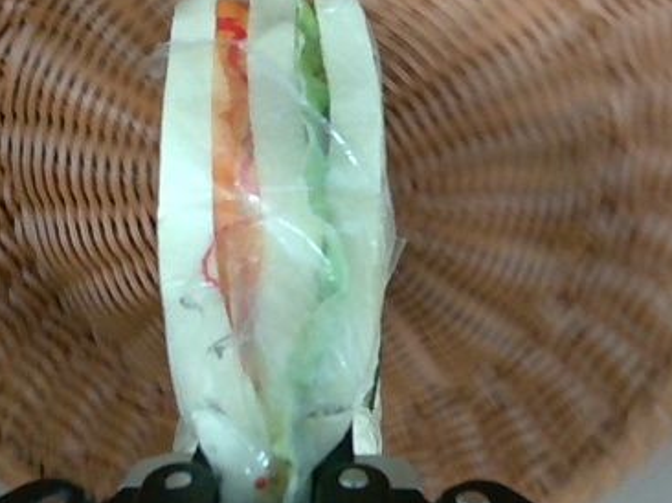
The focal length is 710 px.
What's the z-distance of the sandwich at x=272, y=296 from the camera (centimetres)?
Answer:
13.5 centimetres
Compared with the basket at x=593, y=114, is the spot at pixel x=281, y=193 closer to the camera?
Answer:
yes
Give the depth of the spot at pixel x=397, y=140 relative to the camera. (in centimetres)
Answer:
24.8 centimetres
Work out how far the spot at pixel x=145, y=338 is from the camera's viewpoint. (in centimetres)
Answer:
28.0 centimetres
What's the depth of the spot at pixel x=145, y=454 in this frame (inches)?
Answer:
10.9 inches
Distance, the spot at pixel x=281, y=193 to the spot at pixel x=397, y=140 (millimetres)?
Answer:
117 millimetres
